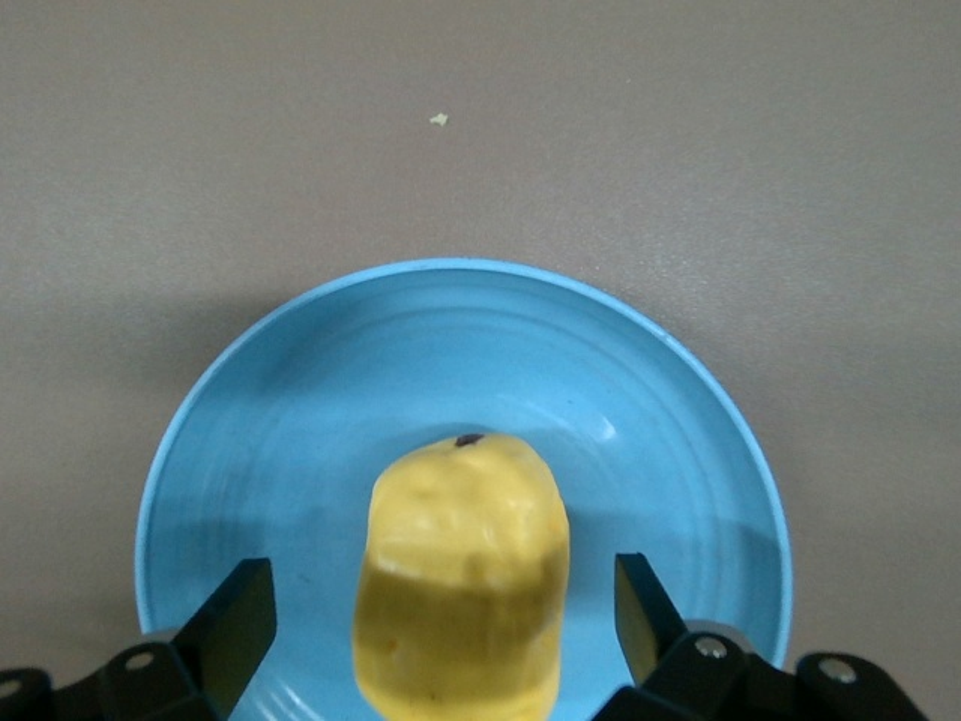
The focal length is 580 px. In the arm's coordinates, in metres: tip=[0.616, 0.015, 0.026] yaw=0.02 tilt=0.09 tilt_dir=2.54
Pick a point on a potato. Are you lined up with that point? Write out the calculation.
Potato: at (466, 594)
Where the gripper would land: (445, 574)
Offset right in the picture ≈ 0.007 m
Offset up in the picture ≈ 0.005 m, ignoring height (the point only appears below the landing spot because of the viewpoint)
Picture right, in the arm's axes = (cos(yaw), sin(yaw)) = (cos(0.02), sin(0.02)) = (1.000, 0.020)
Picture up, in the arm's axes = (-sin(yaw), cos(yaw)) = (-0.020, 1.000)
Move = offset right × picture right + offset up × picture up = 0.007 × (1.000, 0.020) + 0.005 × (-0.020, 1.000) = (0.007, 0.005) m
New position = tip + move = (0.616, 0.015) + (0.007, 0.005) = (0.623, 0.020) m
Distance to move = √(0.007² + 0.005²) = 0.009 m
Lined up (within 0.02 m)? 0.009 < 0.02, so yes
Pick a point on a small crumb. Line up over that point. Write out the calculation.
Small crumb: at (437, 120)
Where the gripper would land: (445, 574)
Offset right in the picture ≈ -0.004 m
Offset up in the picture ≈ 0.135 m
Picture right, in the arm's axes = (cos(yaw), sin(yaw)) = (cos(0.02), sin(0.02)) = (1.000, 0.020)
Picture up, in the arm's axes = (-sin(yaw), cos(yaw)) = (-0.020, 1.000)
Move = offset right × picture right + offset up × picture up = -0.004 × (1.000, 0.020) + 0.135 × (-0.020, 1.000) = (-0.007, 0.135) m
New position = tip + move = (0.616, 0.015) + (-0.007, 0.135) = (0.609, 0.150) m
Distance to move = √((-0.007)² + 0.135²) = 0.135 m
Lined up already (within 0.02 m)? 0.135 ≥ 0.02, so no
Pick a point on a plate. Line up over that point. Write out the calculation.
Plate: at (449, 347)
Where the gripper would land: (445, 574)
Offset right in the picture ≈ -0.001 m
Offset up in the picture ≈ 0.063 m
Picture right, in the arm's axes = (cos(yaw), sin(yaw)) = (cos(0.02), sin(0.02)) = (1.000, 0.020)
Picture up, in the arm's axes = (-sin(yaw), cos(yaw)) = (-0.020, 1.000)
Move = offset right × picture right + offset up × picture up = -0.001 × (1.000, 0.020) + 0.063 × (-0.020, 1.000) = (-0.002, 0.063) m
New position = tip + move = (0.616, 0.015) + (-0.002, 0.063) = (0.614, 0.078) m
Distance to move = √((-0.002)² + 0.063²) = 0.063 m
Lined up already (within 0.02 m)? 0.063 ≥ 0.02, so no
